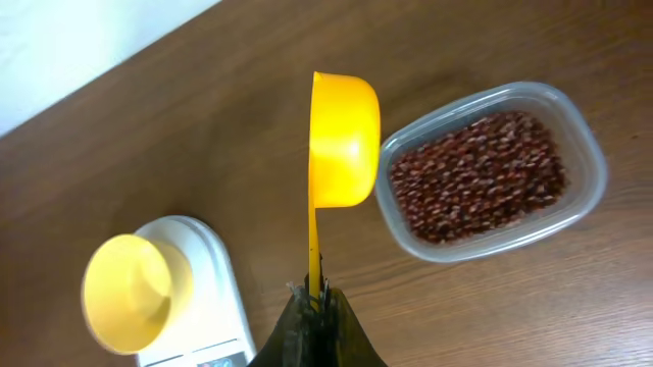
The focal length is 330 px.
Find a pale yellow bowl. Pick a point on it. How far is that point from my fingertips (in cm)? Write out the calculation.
Where the fingertips would meet: at (323, 304), depth: about 9.5 cm
Pale yellow bowl: at (137, 285), depth: about 38.8 cm
Forward = object depth - fingertip depth = 38.8 - 9.5 = 29.3 cm
Right of the fingertips: about -22.0 cm
Down from the fingertips: about 8.7 cm
Straight-line distance = sqrt(forward^2 + right^2 + down^2) = sqrt(29.3^2 + (-22.0)^2 + 8.7^2) = 37.7 cm
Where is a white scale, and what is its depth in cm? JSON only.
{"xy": [205, 341], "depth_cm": 37.2}
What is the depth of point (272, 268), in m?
0.38
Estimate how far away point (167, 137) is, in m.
0.45
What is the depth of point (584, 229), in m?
0.29
